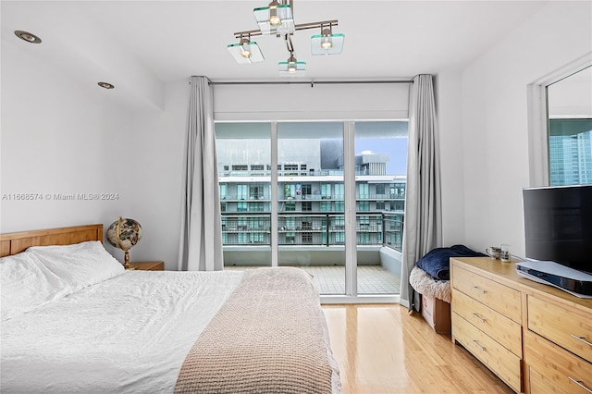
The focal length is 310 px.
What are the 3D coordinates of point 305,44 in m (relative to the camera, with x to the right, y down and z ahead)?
(0.09, -1.46, 2.98)

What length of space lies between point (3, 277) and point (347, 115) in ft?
11.2

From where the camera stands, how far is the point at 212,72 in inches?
140

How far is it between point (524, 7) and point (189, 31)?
273cm

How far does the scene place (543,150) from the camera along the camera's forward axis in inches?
103

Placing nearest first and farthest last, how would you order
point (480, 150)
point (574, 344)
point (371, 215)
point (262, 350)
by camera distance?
1. point (262, 350)
2. point (574, 344)
3. point (480, 150)
4. point (371, 215)

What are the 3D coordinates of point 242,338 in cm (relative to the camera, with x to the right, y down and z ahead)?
(-23, 62, 137)

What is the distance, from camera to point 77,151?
9.57 feet

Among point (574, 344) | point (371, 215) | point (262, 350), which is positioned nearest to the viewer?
point (262, 350)

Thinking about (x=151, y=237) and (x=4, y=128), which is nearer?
(x=4, y=128)

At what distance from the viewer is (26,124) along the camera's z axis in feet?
7.82

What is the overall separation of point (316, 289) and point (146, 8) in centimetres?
252

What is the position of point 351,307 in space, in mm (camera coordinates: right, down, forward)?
(657, 1320, 3725)

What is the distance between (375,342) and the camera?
2.82 m

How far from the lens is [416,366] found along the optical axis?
2.42m

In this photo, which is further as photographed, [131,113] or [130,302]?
[131,113]

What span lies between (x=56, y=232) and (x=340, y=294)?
9.96 feet

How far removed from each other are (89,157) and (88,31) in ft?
3.87

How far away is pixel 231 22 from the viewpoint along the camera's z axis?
102 inches

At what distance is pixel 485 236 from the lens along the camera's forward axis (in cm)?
323

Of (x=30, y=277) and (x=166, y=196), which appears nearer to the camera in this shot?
(x=30, y=277)

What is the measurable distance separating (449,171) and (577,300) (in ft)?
7.03

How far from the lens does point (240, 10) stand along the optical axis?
243 centimetres
